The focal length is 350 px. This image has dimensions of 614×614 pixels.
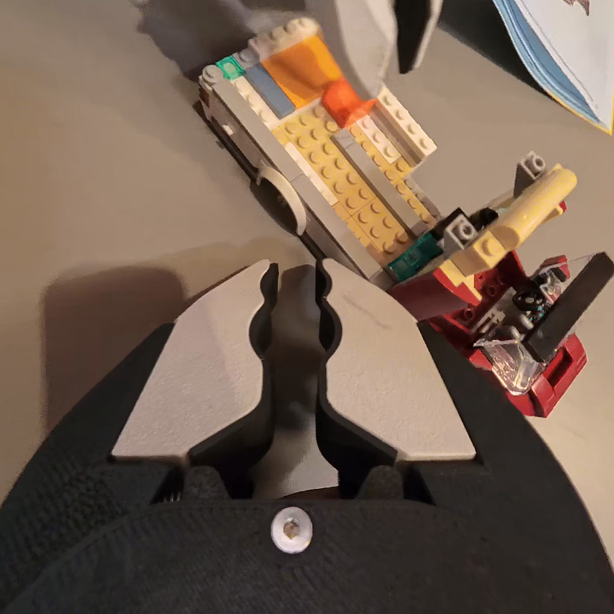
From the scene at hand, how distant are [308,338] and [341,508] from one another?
0.10 m

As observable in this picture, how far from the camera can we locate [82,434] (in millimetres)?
68

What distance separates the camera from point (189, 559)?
4.9cm

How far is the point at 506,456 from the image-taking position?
0.07 meters

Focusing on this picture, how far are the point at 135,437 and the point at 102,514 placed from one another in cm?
1.3

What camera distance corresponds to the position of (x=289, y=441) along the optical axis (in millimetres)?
142

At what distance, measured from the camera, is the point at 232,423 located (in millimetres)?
69

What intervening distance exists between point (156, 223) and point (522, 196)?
0.13 m

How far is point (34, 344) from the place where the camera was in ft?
0.40

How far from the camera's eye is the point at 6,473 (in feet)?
0.38

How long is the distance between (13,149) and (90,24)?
0.07 meters

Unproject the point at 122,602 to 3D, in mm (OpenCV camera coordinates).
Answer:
(-23, 36, 45)

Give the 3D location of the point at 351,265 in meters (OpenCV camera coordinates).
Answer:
(0.017, -0.017, 0.138)

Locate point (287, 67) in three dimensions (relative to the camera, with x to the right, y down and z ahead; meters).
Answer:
(-0.008, -0.101, 0.142)

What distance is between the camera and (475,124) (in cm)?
19.8

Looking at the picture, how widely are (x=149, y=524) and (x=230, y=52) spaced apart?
0.19 metres

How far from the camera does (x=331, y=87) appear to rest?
0.470 feet
